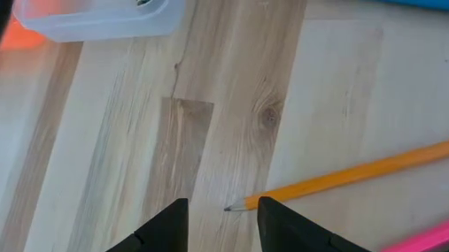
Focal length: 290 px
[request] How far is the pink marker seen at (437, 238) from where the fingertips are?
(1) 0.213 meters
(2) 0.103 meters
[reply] 2
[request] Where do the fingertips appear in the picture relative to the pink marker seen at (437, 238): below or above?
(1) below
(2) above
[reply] 2
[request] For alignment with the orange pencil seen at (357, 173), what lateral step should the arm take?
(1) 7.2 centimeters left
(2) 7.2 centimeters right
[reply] 2
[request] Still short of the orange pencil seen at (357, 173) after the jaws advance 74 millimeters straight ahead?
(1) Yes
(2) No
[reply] 2
